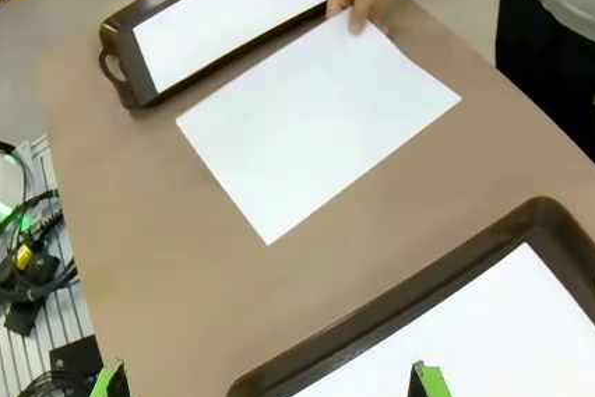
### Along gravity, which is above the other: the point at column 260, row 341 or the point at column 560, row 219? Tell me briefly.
The point at column 560, row 219 is higher.

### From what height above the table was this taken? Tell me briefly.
The camera is at 48.4 centimeters.

